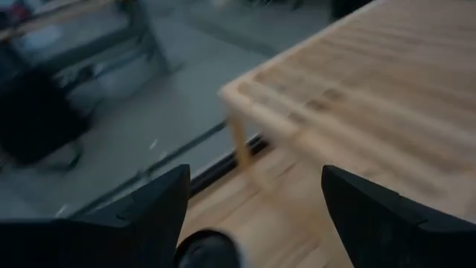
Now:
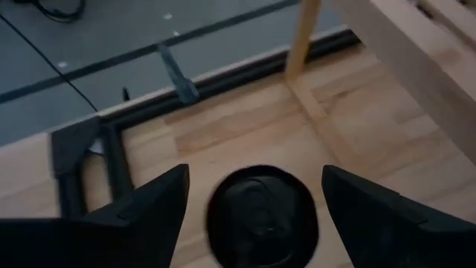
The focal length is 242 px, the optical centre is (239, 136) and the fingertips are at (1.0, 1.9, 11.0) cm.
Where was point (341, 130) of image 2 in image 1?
[295, 195]
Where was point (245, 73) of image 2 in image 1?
[208, 175]
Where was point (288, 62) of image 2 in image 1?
[239, 158]
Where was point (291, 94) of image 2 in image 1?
[251, 179]
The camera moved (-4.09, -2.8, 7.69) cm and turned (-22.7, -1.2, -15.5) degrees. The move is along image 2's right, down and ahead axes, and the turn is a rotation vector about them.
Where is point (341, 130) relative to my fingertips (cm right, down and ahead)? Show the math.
Same point in image 1: (295, 195)
Lens distortion: small
Corrected for the turn = (295, 195) rotated by (22.7, 1.2, 15.5) degrees = (294, 112)
Shift in x = 294 − 341 = -47 px
Pixels from centre = 294 − 239 = 55 px
Depth = (focal length × move right − pixels from centre × move ahead) ÷ shift = (242 × (-4.09) − 55 × 7.69) ÷ (-47) = (-989.78 − 422.95) ÷ (-47) = -1412.73 ÷ (-47) = 30.1 cm
Right of the camera = (x − centre x) × depth ÷ focal length = (341 − 239) × 30.1 ÷ 242 = 12.7 cm
Down from the camera = (y − centre y) × depth ÷ focal length = (130 − 136) × 30.1 ÷ 242 = -0.7 cm
From the fingertips = (right, down, depth) − fingertips = (12.7, -0.7, 30.1) − (1.0, 1.9, 11.0) = (11.7, -2.6, 19.1) cm
Between the fingers? no
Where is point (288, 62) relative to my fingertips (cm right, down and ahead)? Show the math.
Same point in image 1: (239, 158)
Lens distortion: small
Corrected for the turn = (239, 158) rotated by (22.7, 1.2, 15.5) degrees = (251, 61)
Shift in x = 251 − 288 = -37 px
Pixels from centre = 251 − 239 = 12 px
Depth = (focal length × move right − pixels from centre × move ahead) ÷ shift = (242 × (-4.09) − 12 × 7.69) ÷ (-37) = (-989.78 − 92.28) ÷ (-37) = -1082.06 ÷ (-37) = 29.2 cm
Right of the camera = (x − centre x) × depth ÷ focal length = (288 − 239) × 29.2 ÷ 242 = 5.9 cm
Down from the camera = (y − centre y) × depth ÷ focal length = (62 − 136) × 29.2 ÷ 242 = -8.9 cm
From the fingertips = (right, down, depth) − fingertips = (5.9, -8.9, 29.2) − (1.0, 1.9, 11.0) = (4.9, -10.8, 18.2) cm
Between the fingers? no
